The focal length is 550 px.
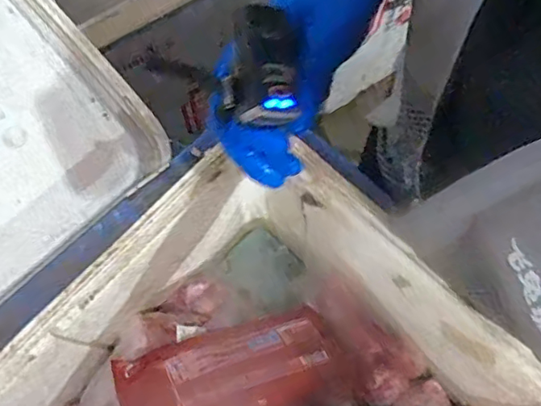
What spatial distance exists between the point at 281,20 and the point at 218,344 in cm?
44.0

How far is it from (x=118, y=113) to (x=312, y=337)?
34.5cm

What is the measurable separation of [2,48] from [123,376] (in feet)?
1.27

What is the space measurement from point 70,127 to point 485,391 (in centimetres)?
53.3

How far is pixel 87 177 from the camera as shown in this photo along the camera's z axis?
59.8 cm

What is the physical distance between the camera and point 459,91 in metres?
0.28

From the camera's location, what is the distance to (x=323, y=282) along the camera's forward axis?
0.70 metres

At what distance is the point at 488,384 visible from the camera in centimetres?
57.0

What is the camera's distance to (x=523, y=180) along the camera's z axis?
0.25 metres

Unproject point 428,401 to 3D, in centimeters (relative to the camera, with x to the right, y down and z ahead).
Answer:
(19.4, 24.7, 68.0)

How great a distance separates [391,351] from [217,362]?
0.710 feet

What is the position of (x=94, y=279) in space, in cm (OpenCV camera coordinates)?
(-16.6, 7.3, 50.6)

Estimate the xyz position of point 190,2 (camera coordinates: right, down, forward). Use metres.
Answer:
(-0.121, -0.298, 0.820)

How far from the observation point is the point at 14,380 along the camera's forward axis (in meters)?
0.49

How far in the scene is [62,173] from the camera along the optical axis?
0.59 meters

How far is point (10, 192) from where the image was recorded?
0.58 m

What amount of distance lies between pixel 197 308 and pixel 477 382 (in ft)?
1.14

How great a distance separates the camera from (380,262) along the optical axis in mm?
568
